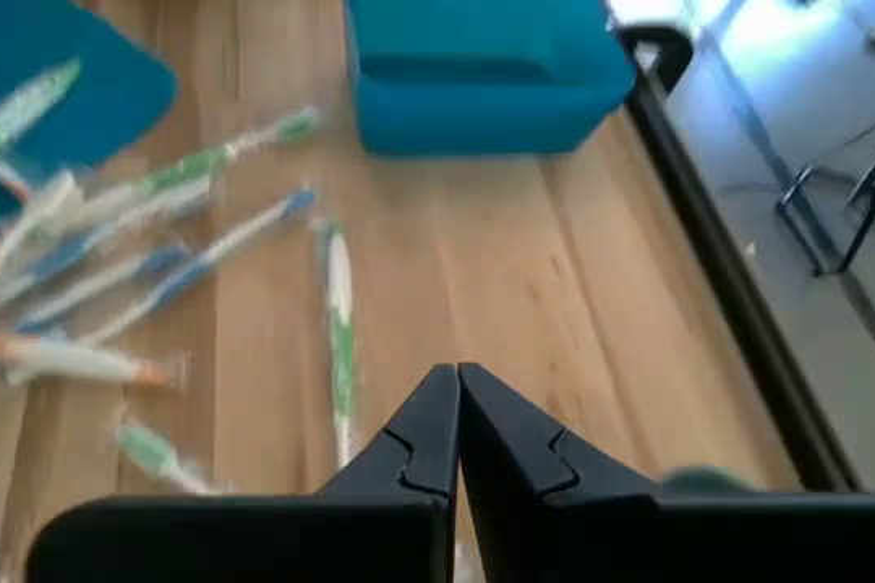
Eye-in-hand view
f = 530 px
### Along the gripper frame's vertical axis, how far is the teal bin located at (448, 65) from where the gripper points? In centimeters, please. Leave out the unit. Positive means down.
-7.8

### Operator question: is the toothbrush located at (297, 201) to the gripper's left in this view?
Yes.

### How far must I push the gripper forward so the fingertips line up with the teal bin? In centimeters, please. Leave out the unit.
36.6

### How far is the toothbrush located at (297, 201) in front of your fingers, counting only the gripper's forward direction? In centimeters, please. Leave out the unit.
22.3

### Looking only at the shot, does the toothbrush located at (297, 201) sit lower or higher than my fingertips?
Higher.

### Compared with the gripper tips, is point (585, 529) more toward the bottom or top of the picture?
Bottom.

